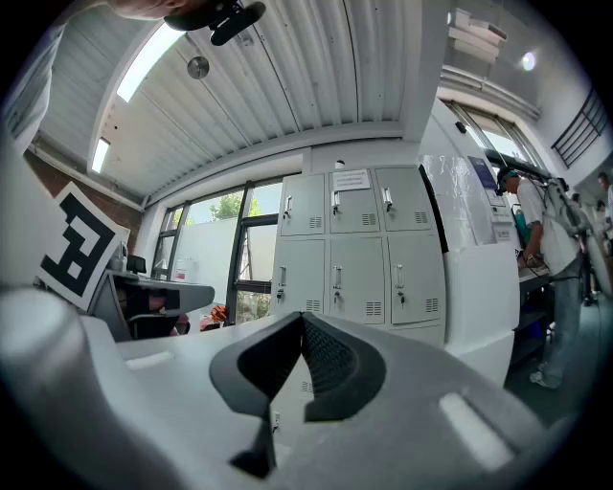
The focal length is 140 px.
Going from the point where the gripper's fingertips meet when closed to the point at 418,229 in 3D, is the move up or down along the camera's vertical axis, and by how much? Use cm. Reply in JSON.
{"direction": "up", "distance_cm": 12.0}

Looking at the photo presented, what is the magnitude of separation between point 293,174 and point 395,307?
1921 millimetres

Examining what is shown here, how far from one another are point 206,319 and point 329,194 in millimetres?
1759

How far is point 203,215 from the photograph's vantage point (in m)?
2.344

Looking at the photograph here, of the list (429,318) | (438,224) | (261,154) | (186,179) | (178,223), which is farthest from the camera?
(178,223)

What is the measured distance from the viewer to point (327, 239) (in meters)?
0.752

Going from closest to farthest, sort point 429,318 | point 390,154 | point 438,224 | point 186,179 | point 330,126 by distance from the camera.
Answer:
point 429,318 < point 438,224 < point 390,154 < point 330,126 < point 186,179

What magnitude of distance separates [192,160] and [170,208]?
1792 millimetres

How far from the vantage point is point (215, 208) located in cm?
227.8

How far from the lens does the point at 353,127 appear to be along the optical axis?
1342mm

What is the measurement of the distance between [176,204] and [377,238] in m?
3.907

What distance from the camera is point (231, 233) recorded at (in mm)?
1978

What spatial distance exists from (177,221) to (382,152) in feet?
12.416

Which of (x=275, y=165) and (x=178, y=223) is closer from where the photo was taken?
(x=275, y=165)

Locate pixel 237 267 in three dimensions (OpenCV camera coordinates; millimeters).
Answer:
(-831, 314, 1705)

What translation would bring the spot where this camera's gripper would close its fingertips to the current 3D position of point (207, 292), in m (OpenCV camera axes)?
(-0.100, 0.002, 0.032)

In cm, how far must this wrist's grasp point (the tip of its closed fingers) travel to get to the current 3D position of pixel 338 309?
61.8

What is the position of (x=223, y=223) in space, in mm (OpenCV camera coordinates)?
(-1245, -295, 2084)

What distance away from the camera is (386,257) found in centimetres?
64.0

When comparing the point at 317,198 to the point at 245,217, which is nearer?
the point at 317,198

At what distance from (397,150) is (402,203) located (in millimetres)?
1089

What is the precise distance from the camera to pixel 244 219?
1.853 metres

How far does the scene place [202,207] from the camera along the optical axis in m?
2.421

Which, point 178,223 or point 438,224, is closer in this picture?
point 438,224

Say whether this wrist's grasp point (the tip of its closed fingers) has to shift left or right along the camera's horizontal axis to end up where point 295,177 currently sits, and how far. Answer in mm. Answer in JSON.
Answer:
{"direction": "left", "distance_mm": 48}

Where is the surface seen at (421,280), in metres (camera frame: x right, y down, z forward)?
(0.556, 0.182, 0.560)

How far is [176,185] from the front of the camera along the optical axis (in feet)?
7.211
